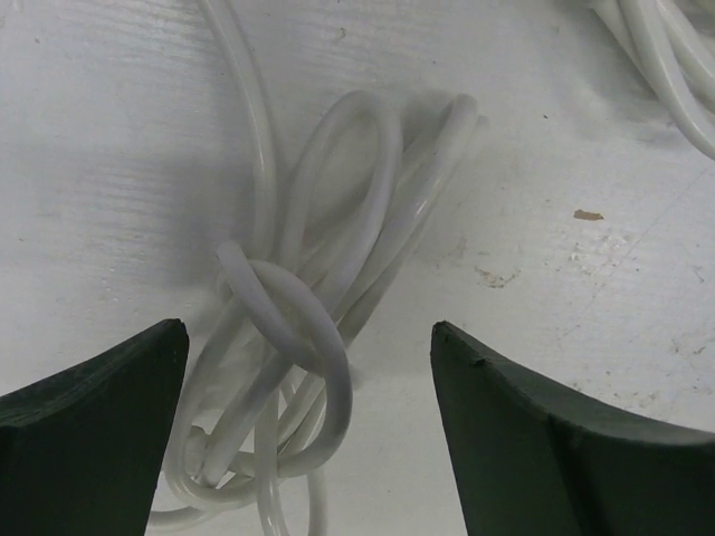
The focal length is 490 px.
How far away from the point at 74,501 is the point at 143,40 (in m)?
0.125

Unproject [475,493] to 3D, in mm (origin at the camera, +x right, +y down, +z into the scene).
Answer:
(26, 49, 107)

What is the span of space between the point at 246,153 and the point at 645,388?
8.46 inches

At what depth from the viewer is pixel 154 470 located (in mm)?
118

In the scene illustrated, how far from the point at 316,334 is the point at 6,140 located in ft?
0.382

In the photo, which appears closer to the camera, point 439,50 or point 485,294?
point 439,50

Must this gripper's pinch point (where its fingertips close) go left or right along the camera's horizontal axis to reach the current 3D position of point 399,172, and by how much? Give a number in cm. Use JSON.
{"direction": "right", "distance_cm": 2.9}

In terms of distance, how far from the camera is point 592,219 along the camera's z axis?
19.3 cm

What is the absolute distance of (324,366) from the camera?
13.2 centimetres

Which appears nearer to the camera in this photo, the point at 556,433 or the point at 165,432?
the point at 556,433

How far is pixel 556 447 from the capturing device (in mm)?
70

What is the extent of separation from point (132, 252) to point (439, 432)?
0.159m

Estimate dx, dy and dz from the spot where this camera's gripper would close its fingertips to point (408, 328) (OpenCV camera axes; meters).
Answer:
(0.036, 0.006, 0.053)

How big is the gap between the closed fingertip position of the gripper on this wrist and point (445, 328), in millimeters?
41

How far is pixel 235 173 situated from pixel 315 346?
6.8 cm

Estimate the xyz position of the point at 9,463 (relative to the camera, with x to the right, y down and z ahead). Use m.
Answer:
(-0.048, 0.027, 0.062)

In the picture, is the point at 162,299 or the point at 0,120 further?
the point at 162,299

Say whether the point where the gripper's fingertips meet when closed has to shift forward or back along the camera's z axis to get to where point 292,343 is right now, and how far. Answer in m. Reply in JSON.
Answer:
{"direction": "back", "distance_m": 0.018}

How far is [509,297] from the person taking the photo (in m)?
0.203

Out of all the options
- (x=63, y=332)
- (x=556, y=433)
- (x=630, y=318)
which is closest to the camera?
(x=556, y=433)

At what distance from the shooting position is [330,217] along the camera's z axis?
0.172 metres

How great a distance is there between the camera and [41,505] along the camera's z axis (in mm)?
70

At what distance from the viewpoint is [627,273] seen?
0.207 meters

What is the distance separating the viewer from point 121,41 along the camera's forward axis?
13.9 cm

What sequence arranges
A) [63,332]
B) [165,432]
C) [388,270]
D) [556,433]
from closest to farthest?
[556,433]
[165,432]
[388,270]
[63,332]

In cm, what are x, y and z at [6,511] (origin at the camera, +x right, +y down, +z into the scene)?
(-4.8, 3.4, 6.2)

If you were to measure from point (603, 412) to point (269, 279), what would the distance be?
0.279ft
